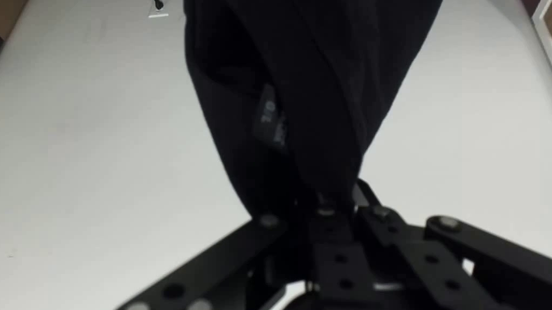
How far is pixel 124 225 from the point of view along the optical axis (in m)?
0.91

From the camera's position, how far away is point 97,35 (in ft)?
4.23

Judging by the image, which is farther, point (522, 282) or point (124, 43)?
point (124, 43)

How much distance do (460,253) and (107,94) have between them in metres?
1.18

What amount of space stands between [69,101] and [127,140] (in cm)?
27.4

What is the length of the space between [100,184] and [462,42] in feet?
3.21

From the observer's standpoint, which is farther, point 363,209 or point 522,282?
point 363,209

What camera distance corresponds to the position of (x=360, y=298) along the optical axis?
8.6cm

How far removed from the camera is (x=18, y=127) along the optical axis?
113.2cm

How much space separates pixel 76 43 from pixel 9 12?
332 millimetres

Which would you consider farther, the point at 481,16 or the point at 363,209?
the point at 481,16

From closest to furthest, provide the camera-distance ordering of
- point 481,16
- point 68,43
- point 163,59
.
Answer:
1. point 481,16
2. point 163,59
3. point 68,43

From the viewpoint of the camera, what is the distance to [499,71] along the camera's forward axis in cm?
95.1

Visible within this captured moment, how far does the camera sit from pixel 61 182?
1003 millimetres

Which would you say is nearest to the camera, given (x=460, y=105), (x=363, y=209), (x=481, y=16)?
(x=363, y=209)

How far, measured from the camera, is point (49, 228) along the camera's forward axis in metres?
0.94

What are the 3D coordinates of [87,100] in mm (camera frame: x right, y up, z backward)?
(-561, 163, -1144)

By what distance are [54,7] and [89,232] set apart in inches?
37.76

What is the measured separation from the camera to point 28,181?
3.362 ft

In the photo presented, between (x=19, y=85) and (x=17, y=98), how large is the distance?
0.06m

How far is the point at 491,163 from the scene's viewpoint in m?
0.84

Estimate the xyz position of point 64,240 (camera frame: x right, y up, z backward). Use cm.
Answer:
(-50.1, -20.4, -91.4)

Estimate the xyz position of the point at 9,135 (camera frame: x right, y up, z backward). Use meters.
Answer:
(-0.784, 0.058, -1.122)
